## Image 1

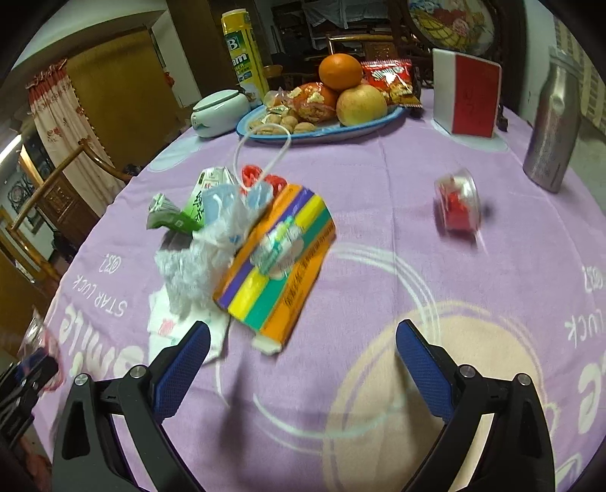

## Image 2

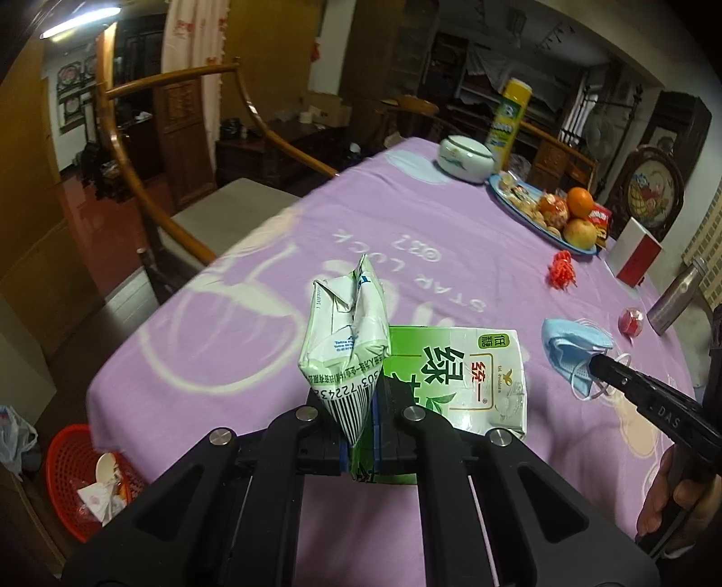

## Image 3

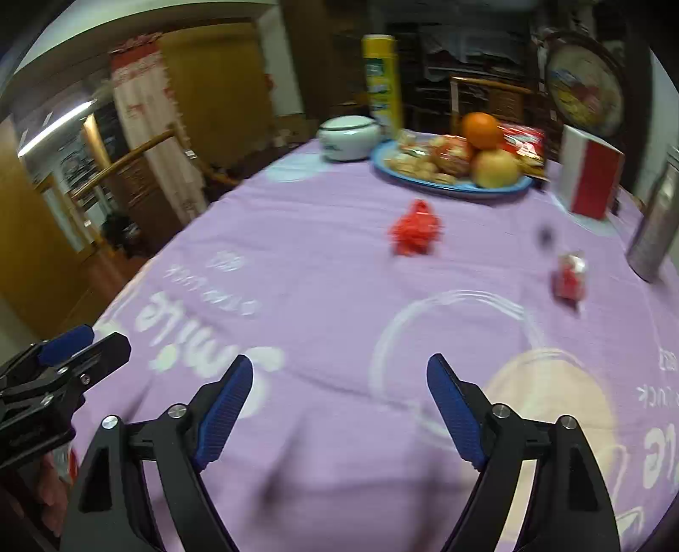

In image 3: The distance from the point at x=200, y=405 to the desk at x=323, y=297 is 0.191m.
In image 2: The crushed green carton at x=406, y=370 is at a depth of 0.118m.
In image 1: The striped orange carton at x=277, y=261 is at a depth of 0.149m.
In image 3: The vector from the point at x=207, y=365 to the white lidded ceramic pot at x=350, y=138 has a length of 0.482m.
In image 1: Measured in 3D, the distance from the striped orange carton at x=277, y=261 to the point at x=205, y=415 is 0.119m.
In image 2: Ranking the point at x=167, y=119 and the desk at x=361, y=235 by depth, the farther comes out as the point at x=167, y=119.
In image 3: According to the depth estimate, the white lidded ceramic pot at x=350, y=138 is 0.490m from the camera.
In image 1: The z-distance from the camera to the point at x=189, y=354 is 0.088m.
